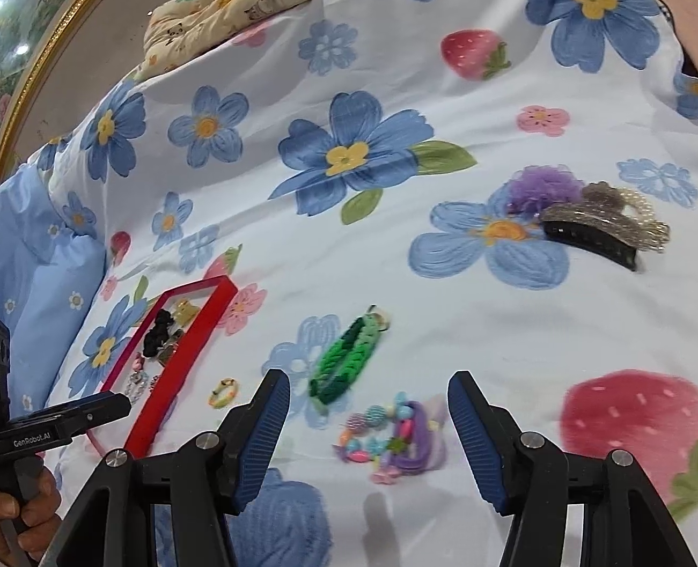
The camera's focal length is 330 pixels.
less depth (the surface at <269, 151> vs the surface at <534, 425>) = surface at <534, 425>
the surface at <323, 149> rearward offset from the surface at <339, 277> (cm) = 21.0
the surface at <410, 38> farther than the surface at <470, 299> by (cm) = 20.3
